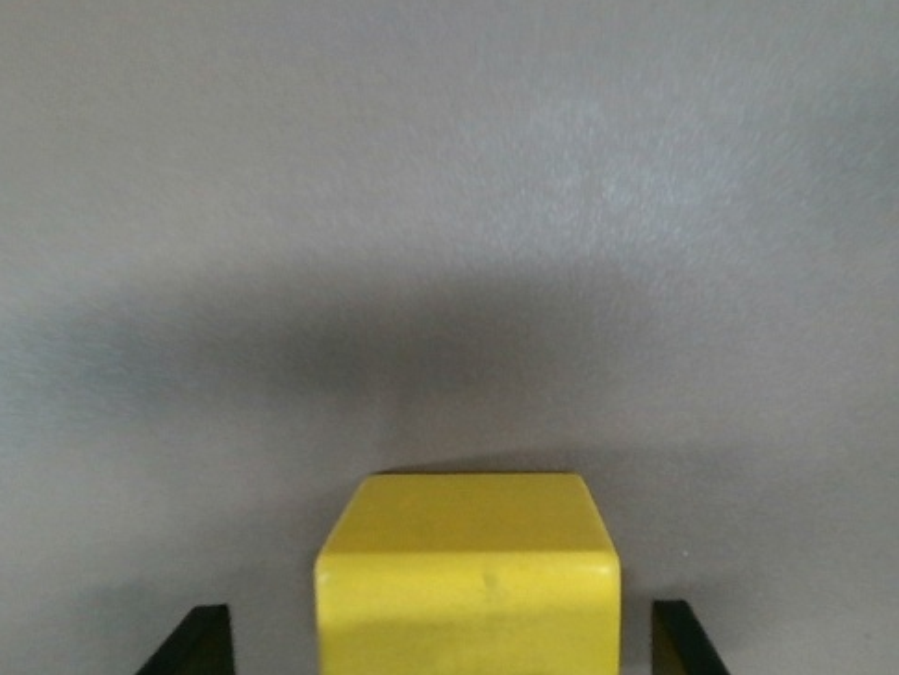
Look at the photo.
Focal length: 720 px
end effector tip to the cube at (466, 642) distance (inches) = 1.9
